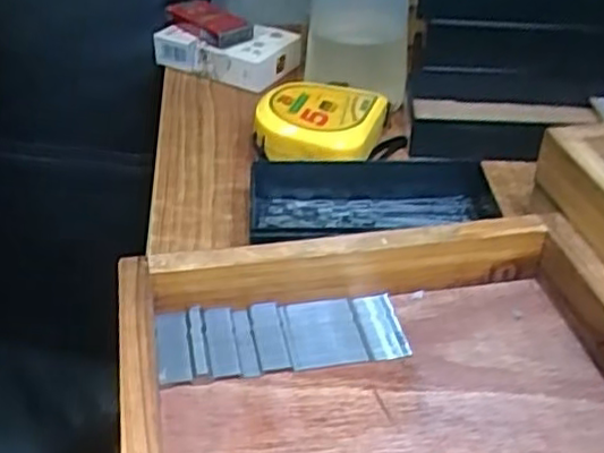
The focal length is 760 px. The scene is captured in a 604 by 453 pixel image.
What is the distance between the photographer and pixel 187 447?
0.277 meters

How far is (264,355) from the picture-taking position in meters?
0.311

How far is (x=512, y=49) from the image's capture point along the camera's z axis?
1.597 feet

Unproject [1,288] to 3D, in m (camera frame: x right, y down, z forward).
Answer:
(-0.379, 0.078, 0.947)

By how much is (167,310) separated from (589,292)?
176mm

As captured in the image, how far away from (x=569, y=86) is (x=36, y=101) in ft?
1.770

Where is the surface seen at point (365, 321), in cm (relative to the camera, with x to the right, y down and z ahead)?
(2.8, 4.1, 33.2)

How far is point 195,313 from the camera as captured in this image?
0.323 m

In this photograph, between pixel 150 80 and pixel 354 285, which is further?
pixel 150 80

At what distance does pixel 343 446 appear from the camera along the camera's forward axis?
0.278 meters

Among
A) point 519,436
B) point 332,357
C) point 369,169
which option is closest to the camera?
point 519,436

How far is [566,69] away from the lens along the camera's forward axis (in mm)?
487

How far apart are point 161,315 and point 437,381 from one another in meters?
0.119

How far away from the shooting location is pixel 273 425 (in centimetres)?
28.5

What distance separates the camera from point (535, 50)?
485 millimetres

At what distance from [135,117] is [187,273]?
462 mm

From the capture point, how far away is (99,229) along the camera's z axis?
0.848m

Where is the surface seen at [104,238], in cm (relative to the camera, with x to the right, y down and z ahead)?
(-22.5, 1.4, 85.9)

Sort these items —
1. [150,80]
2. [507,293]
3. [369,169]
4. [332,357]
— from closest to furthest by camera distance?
1. [332,357]
2. [507,293]
3. [369,169]
4. [150,80]

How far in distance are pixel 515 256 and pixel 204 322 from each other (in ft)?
0.468

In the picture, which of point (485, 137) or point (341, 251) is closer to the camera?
point (341, 251)

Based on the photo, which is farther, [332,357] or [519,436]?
[332,357]

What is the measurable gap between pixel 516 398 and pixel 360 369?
0.061 m
